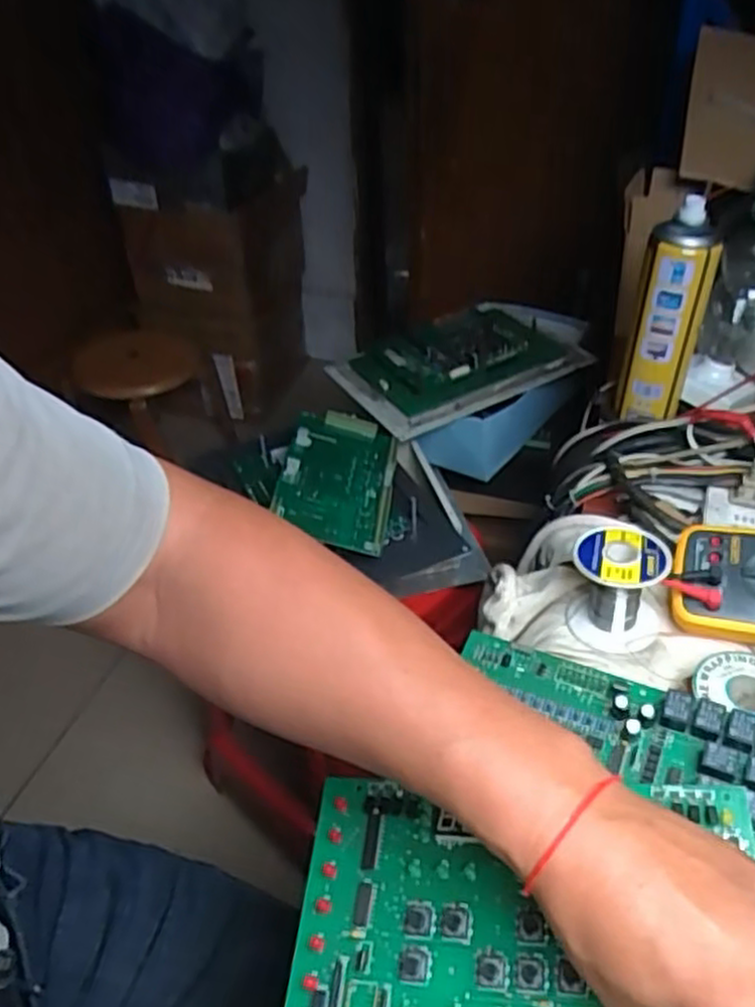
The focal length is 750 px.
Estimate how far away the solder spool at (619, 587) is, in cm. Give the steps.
Opposite edges: (618, 522), (618, 652)
Physical span ≈ 9.0 cm
Apparent span = 652 − 522 = 130 px
Distance = focal length × physical span / apparent span = 750 × 9.0 / 130 = 51.9 cm
